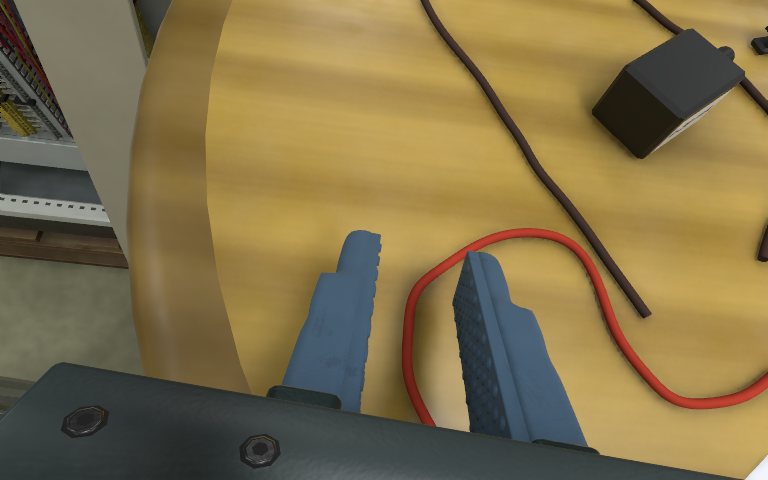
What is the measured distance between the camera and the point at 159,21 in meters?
0.800

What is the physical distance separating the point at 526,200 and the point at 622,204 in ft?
0.152

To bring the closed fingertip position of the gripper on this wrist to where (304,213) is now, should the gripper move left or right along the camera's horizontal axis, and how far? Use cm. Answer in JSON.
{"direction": "left", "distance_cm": 4.5}

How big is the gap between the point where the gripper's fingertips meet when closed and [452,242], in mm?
54

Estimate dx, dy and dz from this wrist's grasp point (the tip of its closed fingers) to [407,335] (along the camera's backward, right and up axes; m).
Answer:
(-0.027, -0.002, -0.027)

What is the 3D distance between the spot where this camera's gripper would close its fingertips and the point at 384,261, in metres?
0.044

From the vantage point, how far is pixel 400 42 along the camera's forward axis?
24.8 centimetres

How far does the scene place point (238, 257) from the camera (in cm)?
18.9

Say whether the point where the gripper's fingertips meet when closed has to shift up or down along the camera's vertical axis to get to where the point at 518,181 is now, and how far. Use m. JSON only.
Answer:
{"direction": "up", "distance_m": 0.036}

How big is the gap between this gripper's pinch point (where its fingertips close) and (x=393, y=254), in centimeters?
4.5

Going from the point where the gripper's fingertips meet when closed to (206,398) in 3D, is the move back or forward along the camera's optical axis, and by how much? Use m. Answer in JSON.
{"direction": "back", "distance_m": 0.090}

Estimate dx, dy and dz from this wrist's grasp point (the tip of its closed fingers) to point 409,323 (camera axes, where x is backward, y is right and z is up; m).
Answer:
(-0.029, -0.001, -0.023)

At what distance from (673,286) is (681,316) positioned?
1.3cm

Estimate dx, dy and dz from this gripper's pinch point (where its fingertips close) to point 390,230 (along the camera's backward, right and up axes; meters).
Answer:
(-0.049, -0.008, 0.013)

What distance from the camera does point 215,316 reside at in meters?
0.178

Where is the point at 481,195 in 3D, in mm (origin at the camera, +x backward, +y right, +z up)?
(-213, 44, 20)

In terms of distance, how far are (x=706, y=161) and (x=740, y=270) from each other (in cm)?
5.8

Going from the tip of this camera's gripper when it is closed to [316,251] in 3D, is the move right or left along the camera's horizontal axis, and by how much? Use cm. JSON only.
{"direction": "left", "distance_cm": 3.9}

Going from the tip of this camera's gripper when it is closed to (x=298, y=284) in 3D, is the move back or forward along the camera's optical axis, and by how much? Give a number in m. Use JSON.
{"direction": "forward", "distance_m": 0.035}

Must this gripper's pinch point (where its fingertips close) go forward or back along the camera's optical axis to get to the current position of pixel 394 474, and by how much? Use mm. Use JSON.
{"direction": "back", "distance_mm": 95}
